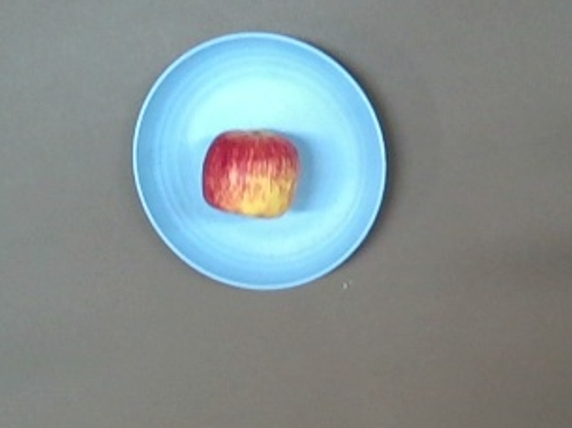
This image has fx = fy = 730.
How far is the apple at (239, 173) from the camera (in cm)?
52.5
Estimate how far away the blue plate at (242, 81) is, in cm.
56.7
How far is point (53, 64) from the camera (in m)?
0.577
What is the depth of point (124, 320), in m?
0.630
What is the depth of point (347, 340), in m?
0.623
